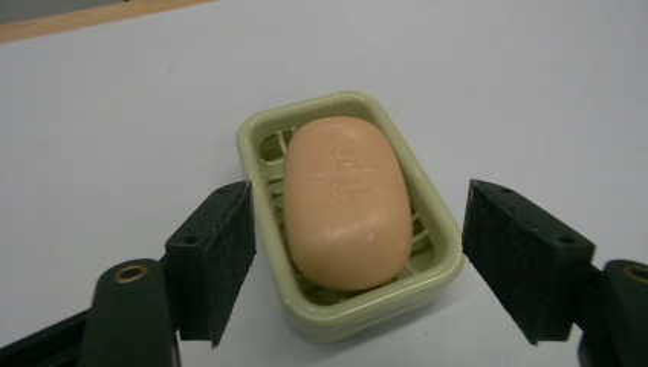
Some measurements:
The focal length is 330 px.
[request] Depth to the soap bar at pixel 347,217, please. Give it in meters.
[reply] I'd estimate 0.133 m.
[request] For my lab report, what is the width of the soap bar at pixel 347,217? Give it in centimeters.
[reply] Maybe 5.4 cm.
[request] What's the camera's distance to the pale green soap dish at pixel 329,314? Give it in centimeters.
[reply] Approximately 12.6 cm.
